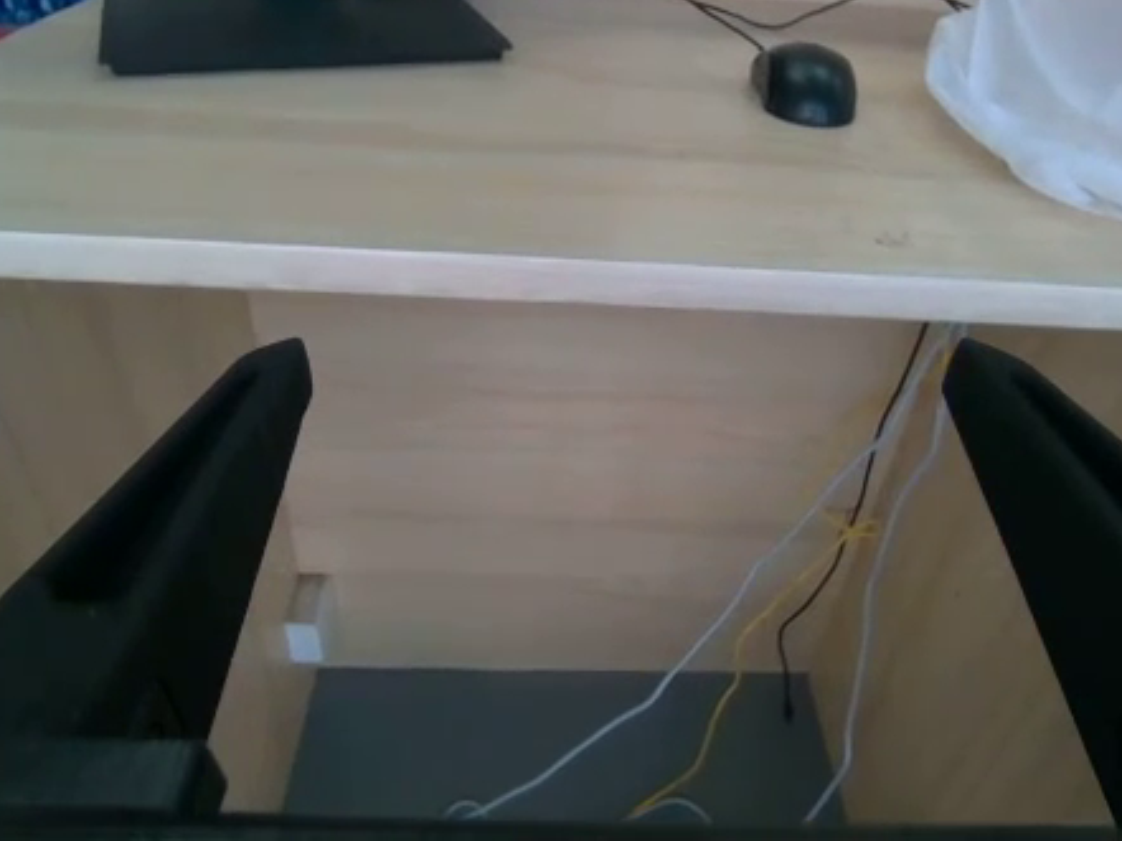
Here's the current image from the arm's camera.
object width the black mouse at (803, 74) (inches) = 2.1
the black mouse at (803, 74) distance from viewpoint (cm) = 45.4
